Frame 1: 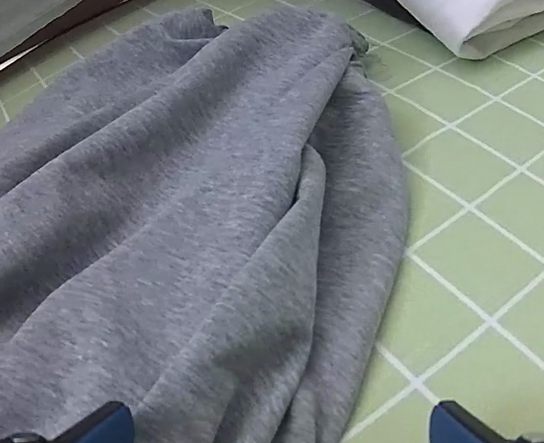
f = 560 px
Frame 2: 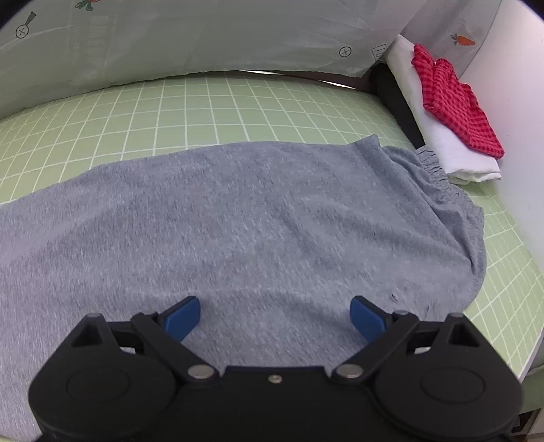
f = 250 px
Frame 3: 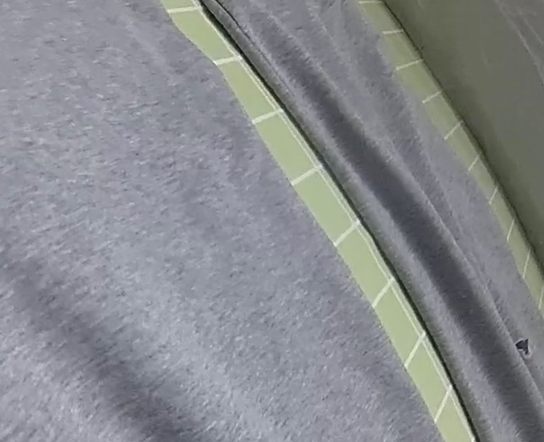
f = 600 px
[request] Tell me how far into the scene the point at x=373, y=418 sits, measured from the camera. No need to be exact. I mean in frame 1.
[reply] 17 centimetres
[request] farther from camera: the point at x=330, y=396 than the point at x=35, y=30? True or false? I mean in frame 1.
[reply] false
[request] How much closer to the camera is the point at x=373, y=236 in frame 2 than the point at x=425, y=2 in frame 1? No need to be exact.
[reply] 6 centimetres
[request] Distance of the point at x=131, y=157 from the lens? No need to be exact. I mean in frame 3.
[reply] 23 centimetres
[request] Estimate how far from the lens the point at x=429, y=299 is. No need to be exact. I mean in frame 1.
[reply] 20 centimetres
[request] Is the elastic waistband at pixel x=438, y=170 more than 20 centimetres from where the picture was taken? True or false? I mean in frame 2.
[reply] true
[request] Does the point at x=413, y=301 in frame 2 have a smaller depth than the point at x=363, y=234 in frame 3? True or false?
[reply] true
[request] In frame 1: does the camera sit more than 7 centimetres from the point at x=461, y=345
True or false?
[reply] true
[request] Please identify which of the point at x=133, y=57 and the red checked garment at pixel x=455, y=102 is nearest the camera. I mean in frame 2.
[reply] the point at x=133, y=57
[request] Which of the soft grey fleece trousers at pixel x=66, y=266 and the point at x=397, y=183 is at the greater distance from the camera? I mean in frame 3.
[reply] the point at x=397, y=183
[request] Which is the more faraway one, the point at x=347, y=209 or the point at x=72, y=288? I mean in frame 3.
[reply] the point at x=347, y=209
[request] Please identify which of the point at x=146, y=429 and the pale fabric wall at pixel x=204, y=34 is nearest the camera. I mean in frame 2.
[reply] the point at x=146, y=429
